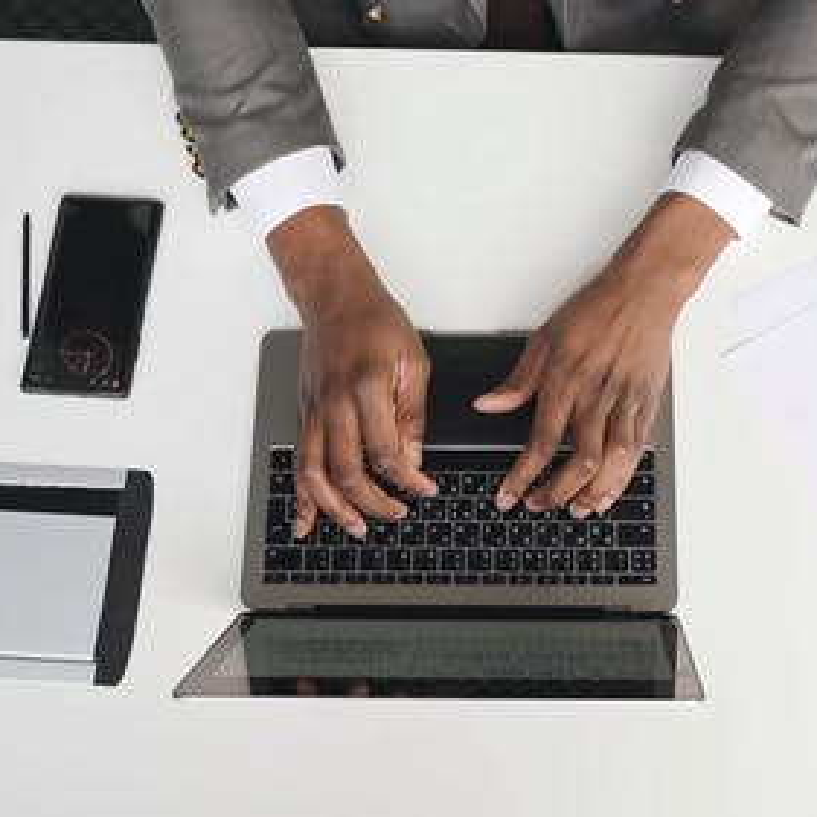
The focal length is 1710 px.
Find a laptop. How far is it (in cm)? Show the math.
Pixel: (455, 565)
Endpoints: (245, 553), (675, 577)
Span in pixels = √((675 - 245)² + (577 - 553)²) = 431 px
Actual span ≈ 31.1 cm
Depth = focal length × actual span / span in pixels = 1710 × 31.1 / 431 = 123.4 cm
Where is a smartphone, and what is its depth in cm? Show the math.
Pixel: (94, 298)
Endpoints: (68, 393), (117, 199)
Span in pixels = √((117 - 68)² + (393 - 199)²) = 200 px
Actual span ≈ 15.4 cm
Depth = focal length × actual span / span in pixels = 1710 × 15.4 / 200 = 131.7 cm
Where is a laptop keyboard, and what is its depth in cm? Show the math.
Pixel: (466, 533)
Endpoints: (266, 533), (652, 533)
Span in pixels = 652 - 266 = 386 px
Actual span ≈ 28.1 cm
Depth = focal length × actual span / span in pixels = 1710 × 28.1 / 386 = 124.5 cm
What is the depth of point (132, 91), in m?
1.375
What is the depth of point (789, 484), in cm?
126.3
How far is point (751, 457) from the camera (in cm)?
127.2
